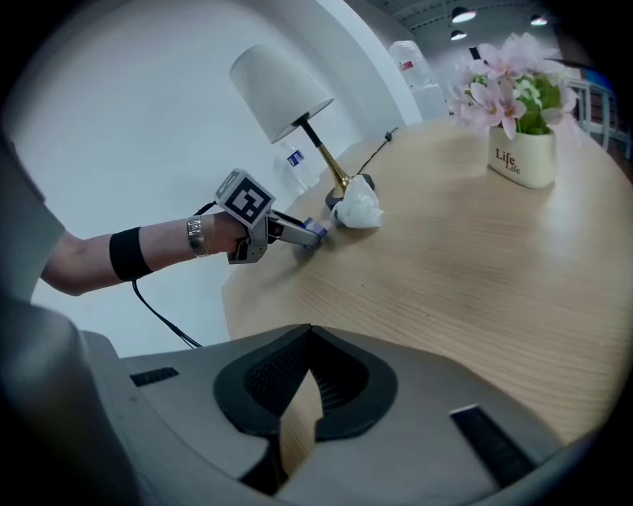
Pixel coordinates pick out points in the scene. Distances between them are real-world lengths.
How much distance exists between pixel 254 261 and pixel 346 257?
170 mm

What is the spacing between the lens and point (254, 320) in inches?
11.21

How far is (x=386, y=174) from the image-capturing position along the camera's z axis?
336 millimetres

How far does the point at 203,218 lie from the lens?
21.1 centimetres

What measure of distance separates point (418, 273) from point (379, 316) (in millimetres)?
68

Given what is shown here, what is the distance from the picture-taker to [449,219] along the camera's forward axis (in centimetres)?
16.8

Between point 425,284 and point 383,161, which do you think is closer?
point 425,284

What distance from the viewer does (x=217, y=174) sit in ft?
1.490

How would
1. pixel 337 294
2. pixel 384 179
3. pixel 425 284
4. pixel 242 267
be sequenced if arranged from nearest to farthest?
pixel 425 284 → pixel 337 294 → pixel 384 179 → pixel 242 267

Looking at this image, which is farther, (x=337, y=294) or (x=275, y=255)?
(x=275, y=255)

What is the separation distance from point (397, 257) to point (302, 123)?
1.018 feet

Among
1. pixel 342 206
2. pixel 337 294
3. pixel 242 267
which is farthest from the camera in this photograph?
pixel 242 267

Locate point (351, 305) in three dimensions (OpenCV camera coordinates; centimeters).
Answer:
(4.5, 6.8, 18.7)

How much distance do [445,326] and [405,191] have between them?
24.5cm

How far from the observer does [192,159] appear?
1.283 feet

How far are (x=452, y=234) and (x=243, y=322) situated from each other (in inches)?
16.12

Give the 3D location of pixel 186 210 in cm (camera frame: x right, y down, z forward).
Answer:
(-45.0, -14.7, 41.7)

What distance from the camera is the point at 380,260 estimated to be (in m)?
0.203

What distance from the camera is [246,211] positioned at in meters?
0.208

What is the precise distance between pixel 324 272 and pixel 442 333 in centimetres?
18.6

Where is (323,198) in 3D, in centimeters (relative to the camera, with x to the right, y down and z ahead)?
(2.2, -17.5, 46.8)

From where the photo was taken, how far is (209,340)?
51.6 cm

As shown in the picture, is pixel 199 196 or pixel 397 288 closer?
pixel 397 288
